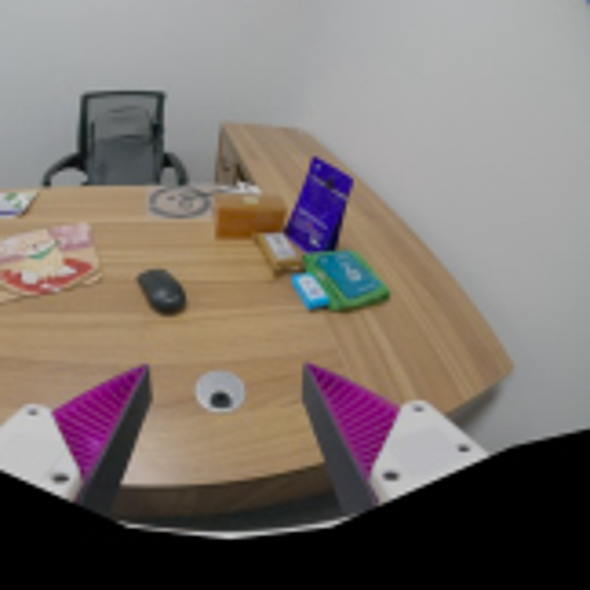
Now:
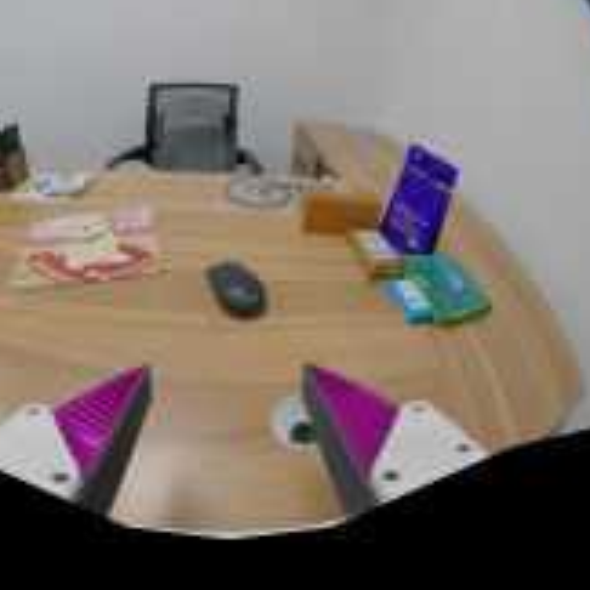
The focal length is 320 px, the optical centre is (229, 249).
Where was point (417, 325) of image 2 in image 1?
[315, 313]
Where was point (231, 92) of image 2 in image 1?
[158, 99]
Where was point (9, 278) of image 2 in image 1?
out of view
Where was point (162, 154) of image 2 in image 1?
[93, 163]
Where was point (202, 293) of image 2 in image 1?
[134, 296]
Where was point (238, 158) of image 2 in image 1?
[165, 162]
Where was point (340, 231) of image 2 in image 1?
[249, 235]
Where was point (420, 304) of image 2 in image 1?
[318, 295]
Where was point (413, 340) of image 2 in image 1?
[311, 325]
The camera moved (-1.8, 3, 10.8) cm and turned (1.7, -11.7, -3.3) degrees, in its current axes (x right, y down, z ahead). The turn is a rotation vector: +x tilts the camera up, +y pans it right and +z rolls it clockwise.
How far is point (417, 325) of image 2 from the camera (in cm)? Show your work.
In image 1: (315, 313)
Lens distortion: too large to triangulate
Depth ~ 40.1 cm
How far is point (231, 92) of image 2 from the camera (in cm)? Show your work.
In image 1: (158, 99)
Lens distortion: too large to triangulate
Depth ~ 133.3 cm
